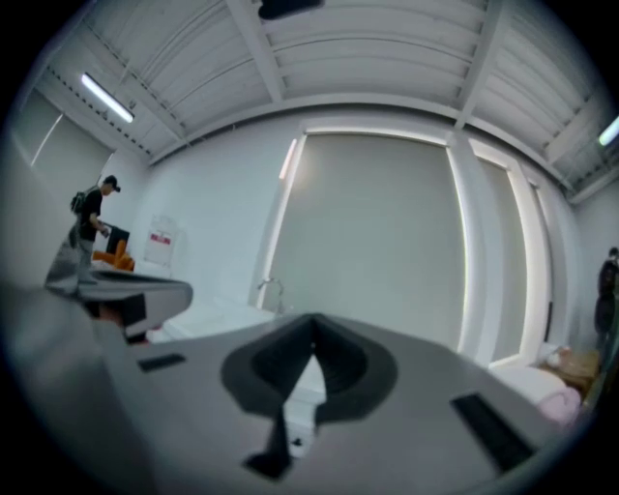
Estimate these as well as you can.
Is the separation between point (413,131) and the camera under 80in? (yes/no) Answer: yes
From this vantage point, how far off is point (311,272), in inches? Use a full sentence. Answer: The depth of point (311,272) is 39.9in.
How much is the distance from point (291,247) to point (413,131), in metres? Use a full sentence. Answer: The segment joining point (291,247) and point (413,131) has a length of 1.631m.
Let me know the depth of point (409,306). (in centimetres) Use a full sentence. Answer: In this image, the depth of point (409,306) is roughly 81.7cm.
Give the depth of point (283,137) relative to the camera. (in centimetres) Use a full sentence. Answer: Measured from the camera, point (283,137) is 120.2cm away.
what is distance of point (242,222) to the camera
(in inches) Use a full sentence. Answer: The range from the camera to point (242,222) is 40.3in.
